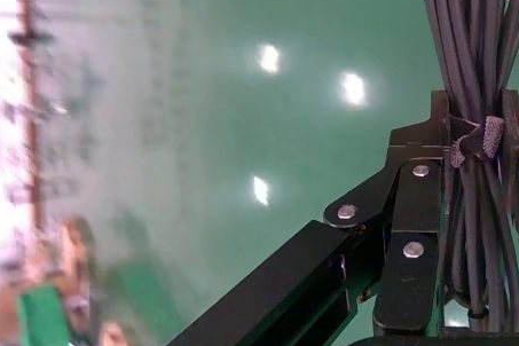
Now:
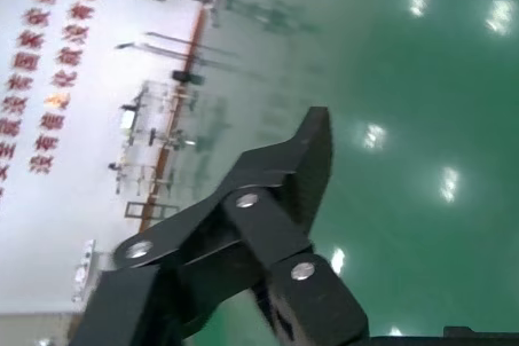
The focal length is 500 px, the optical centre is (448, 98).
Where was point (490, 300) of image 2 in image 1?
[381, 142]
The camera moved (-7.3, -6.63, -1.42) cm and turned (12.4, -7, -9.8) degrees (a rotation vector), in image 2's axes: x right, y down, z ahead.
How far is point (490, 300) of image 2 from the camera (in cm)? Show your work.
Same point in image 1: (381, 142)
Lens distortion: small
With the camera's turn undone = (381, 142) rotated by (-12.4, 7, 9.8) degrees = (425, 246)
Parallax in x = 425 - 490 = -65 px
Pixels from centre = 425 - 448 = -23 px
Depth = (focal length × move right - pixels from centre × move ahead) / parallax = (500 × (-7.3) - (-23) × (-1.42)) / (-65) = (-3650 - 32.66) / (-65) = -3682.66 / (-65) = 56.7 cm
